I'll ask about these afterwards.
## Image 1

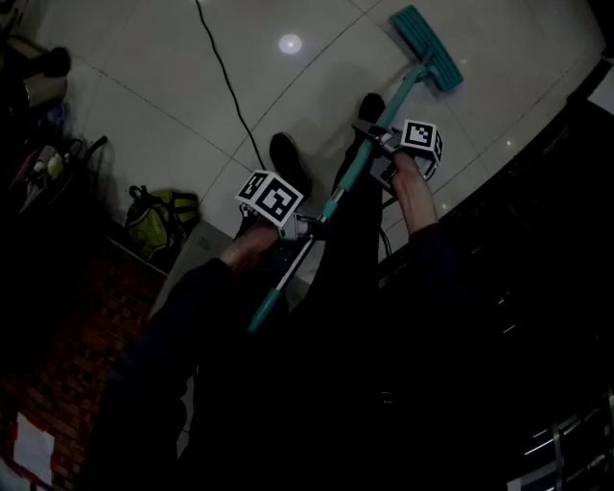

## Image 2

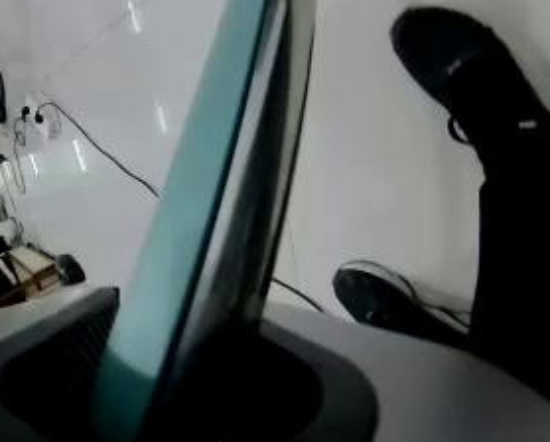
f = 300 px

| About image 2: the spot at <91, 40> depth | 520 mm |
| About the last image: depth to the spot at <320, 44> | 379 mm |
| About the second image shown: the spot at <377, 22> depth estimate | 340 mm |
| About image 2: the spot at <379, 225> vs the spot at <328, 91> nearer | The spot at <328, 91> |
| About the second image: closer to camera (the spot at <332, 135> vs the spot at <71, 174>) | The spot at <332, 135> |
